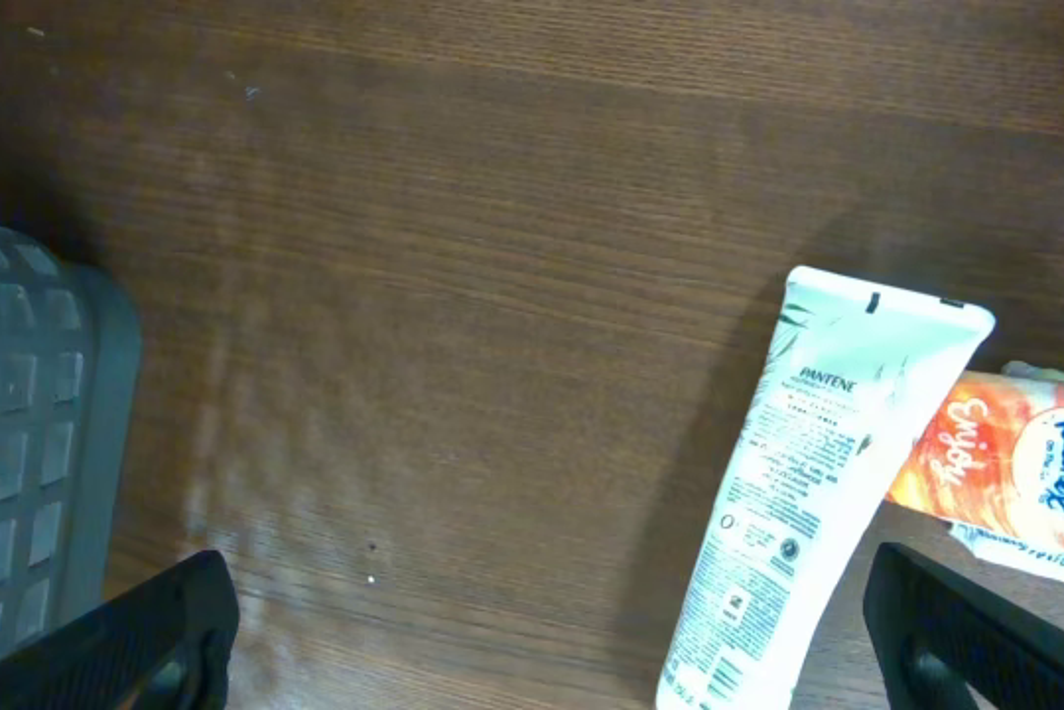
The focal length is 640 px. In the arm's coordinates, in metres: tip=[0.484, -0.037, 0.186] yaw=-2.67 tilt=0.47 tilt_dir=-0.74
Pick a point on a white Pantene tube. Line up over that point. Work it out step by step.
White Pantene tube: at (875, 344)
Spot straight below the gripper: (626, 424)
Gap right in the picture ~ 0.092 m
Gap up in the picture ~ 0.037 m
Picture right, in the arm's axes = (cos(yaw), sin(yaw)) = (cos(-2.67), sin(-2.67)) = (-0.891, -0.454)
Picture up, in the arm's axes = (-sin(yaw), cos(yaw)) = (0.454, -0.891)
Move = gap right * picture right + gap up * picture up = 0.092 * (-0.891, -0.454) + 0.037 * (0.454, -0.891) = (-0.065, -0.075) m
Target = tip + move = (0.484, -0.037) + (-0.065, -0.075) = (0.419, -0.112) m
Distance to move = sqrt((-0.065)**2 + (-0.075)**2) = 0.099 m
Lined up already (within 0.02 m)? 0.099 >= 0.02, so no
